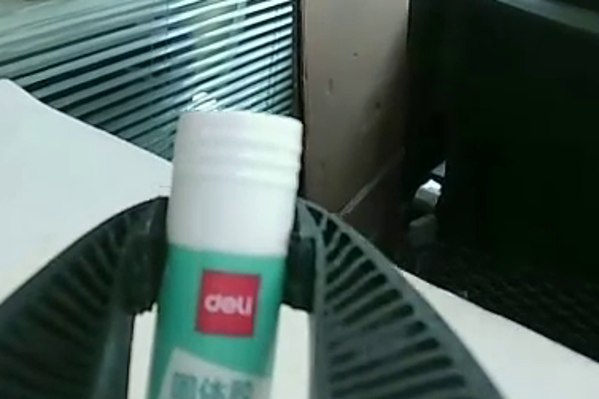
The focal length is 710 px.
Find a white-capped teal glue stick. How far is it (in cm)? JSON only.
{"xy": [237, 158], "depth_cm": 12.5}
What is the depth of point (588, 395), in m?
0.443
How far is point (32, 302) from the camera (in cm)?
10.3
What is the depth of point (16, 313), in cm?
10.1
